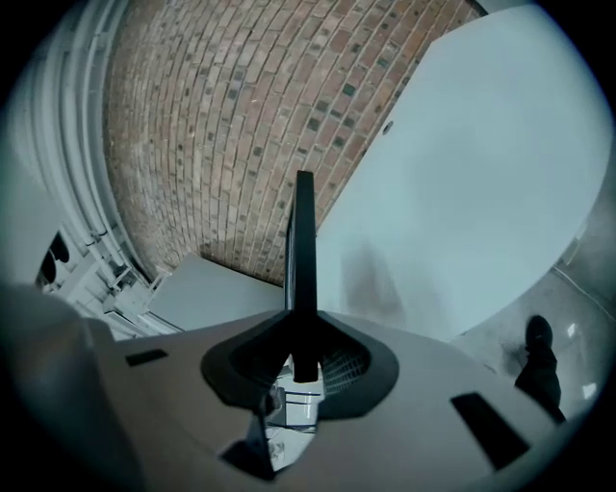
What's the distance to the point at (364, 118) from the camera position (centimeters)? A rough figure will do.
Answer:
Around 42 centimeters.
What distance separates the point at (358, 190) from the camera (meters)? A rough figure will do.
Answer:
Around 0.47 meters.
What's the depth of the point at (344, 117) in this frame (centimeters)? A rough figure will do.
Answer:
Around 43 centimeters.
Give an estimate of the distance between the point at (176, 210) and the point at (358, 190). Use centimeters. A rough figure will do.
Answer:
Around 109 centimeters.
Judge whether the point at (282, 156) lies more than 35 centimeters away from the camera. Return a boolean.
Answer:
True
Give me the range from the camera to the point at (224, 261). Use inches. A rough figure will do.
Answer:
Around 42 inches.
